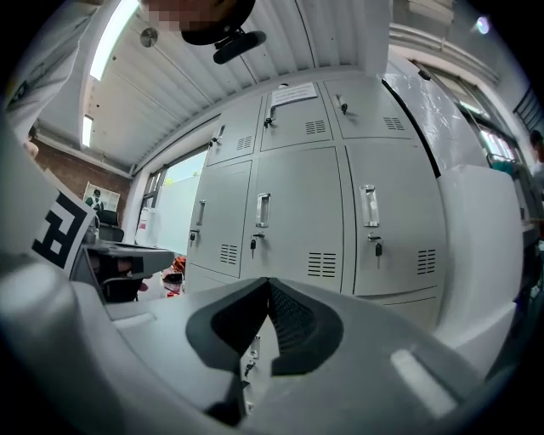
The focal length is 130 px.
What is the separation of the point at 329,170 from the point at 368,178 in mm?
110

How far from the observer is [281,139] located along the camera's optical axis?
1.388ft

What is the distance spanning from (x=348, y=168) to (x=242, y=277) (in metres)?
0.443

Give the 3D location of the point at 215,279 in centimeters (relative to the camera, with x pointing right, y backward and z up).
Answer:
(-19.4, -40.1, -22.3)

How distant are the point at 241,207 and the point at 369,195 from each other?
376 mm

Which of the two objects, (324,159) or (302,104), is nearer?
(324,159)

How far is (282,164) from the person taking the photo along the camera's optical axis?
0.398 meters

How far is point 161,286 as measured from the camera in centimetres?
108.9

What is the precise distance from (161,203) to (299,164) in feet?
9.168

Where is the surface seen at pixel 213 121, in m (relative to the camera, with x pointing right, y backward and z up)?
(-0.793, -1.455, 1.298)

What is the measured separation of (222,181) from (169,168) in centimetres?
295.5

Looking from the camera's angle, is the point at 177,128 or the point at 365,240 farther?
the point at 177,128

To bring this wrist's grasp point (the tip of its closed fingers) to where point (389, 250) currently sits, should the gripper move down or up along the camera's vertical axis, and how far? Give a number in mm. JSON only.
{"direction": "down", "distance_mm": 32}

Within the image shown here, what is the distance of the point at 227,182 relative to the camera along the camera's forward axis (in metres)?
0.471

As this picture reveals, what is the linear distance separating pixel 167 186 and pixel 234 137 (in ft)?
8.249

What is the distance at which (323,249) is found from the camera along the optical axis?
0.990 ft

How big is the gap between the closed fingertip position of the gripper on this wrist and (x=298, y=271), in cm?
23.8

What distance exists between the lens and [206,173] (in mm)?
535

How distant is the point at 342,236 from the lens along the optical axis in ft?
0.957

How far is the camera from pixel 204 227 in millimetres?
466

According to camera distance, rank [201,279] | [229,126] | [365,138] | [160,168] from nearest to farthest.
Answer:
1. [365,138]
2. [201,279]
3. [229,126]
4. [160,168]

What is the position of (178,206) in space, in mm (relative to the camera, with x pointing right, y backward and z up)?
(-1469, -1790, 130)

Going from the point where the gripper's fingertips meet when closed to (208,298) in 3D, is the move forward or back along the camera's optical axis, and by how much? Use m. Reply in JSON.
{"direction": "back", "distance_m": 0.040}

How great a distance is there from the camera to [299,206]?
34.8 cm

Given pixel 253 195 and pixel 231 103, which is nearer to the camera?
pixel 253 195

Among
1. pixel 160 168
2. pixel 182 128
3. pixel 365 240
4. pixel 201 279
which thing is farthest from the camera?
pixel 160 168

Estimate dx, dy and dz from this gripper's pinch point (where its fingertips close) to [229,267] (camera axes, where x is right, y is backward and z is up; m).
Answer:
(-0.127, -0.282, -0.116)
